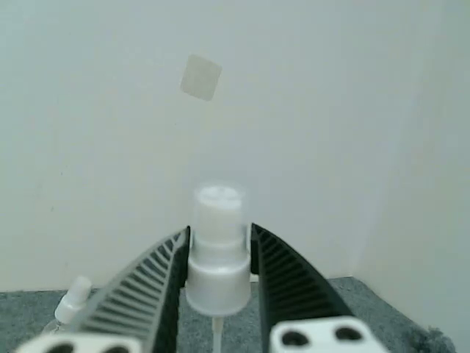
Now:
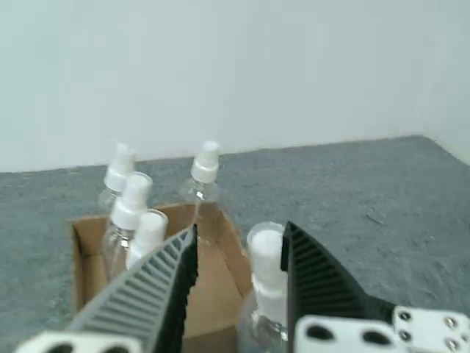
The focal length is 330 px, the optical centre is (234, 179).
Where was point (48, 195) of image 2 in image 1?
out of view
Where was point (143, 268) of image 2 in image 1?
on the gripper
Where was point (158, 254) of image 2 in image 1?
on the gripper
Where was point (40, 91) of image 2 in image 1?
[4, 213]
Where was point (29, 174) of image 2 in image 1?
out of view
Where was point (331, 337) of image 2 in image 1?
on the gripper
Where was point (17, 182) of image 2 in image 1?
out of view
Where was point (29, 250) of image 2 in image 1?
out of view
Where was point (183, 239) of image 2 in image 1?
on the gripper
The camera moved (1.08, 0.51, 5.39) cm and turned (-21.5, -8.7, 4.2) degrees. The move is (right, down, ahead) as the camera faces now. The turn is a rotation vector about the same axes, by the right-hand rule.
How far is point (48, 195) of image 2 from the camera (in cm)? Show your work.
In image 1: out of view, so can't triangulate
Depth by eye ≈ 49.0 cm
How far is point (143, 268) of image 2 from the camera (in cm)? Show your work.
In image 1: it moves with the camera, so can't triangulate
Depth by eye ≈ 10.3 cm
